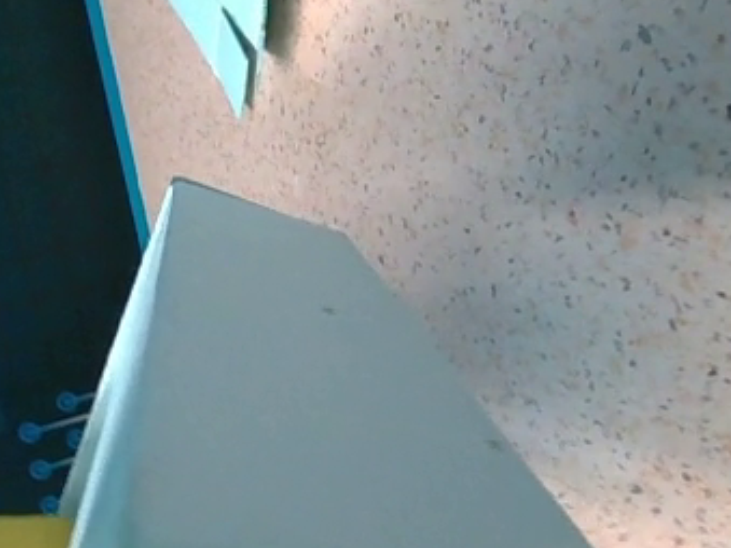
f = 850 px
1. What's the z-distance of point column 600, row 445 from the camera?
Somewhere near 24.7 centimeters.
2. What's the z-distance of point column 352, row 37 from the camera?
Somewhere near 32.5 centimeters.
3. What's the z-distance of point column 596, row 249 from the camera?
Somewhere near 23.3 centimeters.
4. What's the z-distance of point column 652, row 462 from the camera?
Somewhere near 22.9 centimeters.
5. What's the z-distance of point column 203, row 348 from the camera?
Somewhere near 10.3 centimeters.
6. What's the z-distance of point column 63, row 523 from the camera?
Somewhere near 17.9 centimeters.
